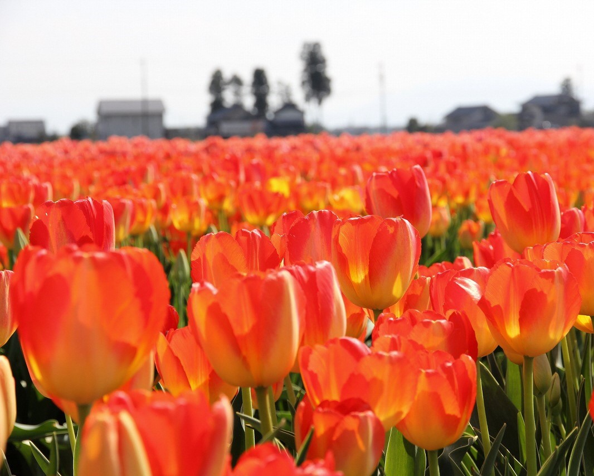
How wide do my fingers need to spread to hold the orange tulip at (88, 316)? 7.0 cm.
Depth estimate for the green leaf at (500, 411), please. 75.1 cm.
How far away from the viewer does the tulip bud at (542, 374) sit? 70.1 cm.
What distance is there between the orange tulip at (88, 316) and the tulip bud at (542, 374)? 34.4 cm.
